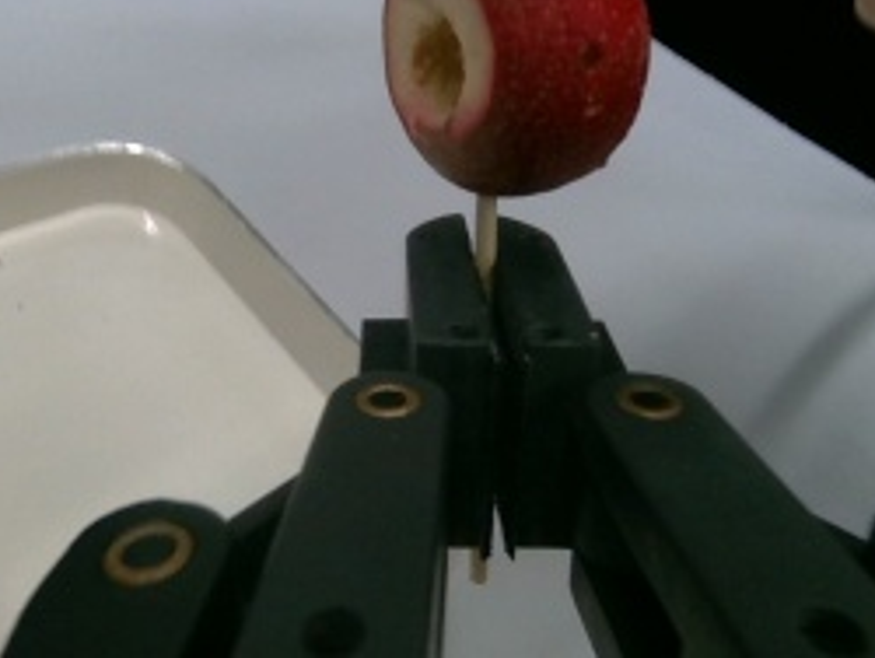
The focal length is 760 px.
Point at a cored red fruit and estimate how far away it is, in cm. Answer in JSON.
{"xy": [519, 57], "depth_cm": 7.5}
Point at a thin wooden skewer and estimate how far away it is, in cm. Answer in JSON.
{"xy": [488, 236], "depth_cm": 9.1}
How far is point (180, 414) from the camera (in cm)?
18.8
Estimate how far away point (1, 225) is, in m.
0.212
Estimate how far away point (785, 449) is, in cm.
24.1
